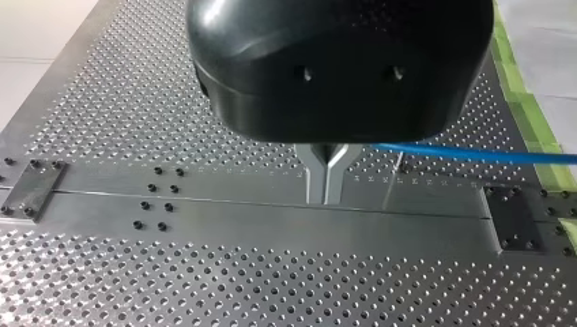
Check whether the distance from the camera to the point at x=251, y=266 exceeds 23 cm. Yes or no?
Yes.
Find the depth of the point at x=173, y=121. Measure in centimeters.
64.4 cm.
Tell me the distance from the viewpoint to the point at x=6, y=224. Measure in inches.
20.4 in.
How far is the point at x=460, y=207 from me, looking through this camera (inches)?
21.5 in.
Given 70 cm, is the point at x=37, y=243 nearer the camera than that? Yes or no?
Yes.
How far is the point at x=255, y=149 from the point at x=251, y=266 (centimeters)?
19.0 cm.
